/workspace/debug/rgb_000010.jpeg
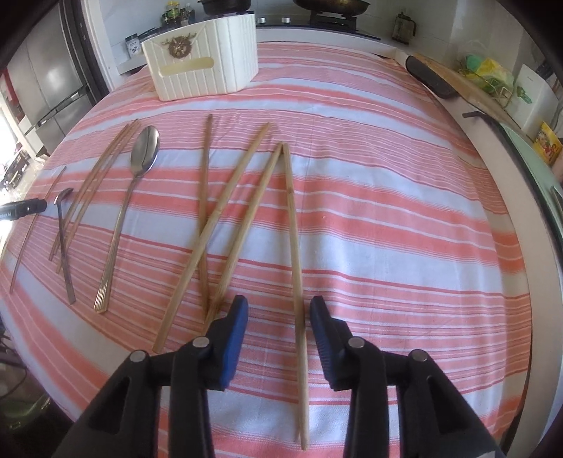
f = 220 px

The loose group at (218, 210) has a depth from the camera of 158 millimetres.
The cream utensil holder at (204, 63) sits 210 millimetres from the camera.
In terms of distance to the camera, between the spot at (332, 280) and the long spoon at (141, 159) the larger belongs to the long spoon at (141, 159).
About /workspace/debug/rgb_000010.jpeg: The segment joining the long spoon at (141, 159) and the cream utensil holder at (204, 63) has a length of 169 millimetres.
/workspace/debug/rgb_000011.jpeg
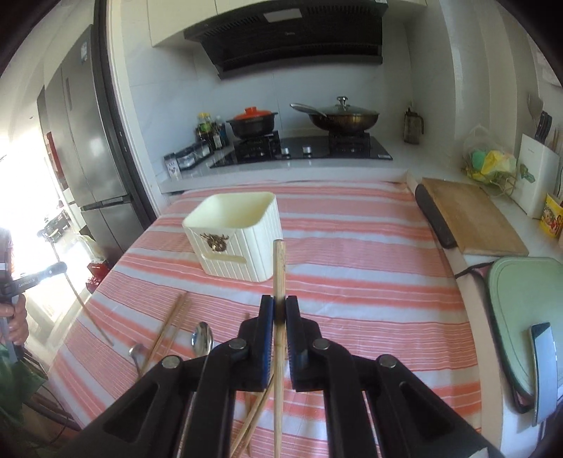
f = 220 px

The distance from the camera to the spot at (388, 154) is 718 millimetres.
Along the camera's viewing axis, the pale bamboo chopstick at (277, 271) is 133 millimetres out.
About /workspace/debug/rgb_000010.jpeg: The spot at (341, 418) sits 92 millimetres from the camera.
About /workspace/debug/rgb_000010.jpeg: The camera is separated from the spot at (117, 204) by 169 millimetres.
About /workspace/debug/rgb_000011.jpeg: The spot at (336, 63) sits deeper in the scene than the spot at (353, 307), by 495 millimetres.
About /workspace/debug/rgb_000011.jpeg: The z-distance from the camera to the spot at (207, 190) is 812 millimetres.
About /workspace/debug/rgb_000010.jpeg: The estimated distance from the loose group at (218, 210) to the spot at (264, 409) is 139 millimetres.
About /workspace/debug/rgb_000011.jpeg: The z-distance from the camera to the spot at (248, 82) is 989 millimetres.
